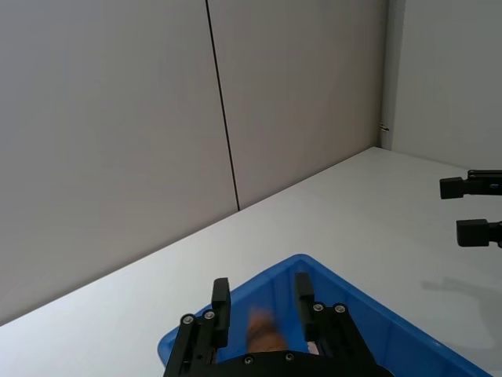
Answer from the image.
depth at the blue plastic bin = 26.1 cm
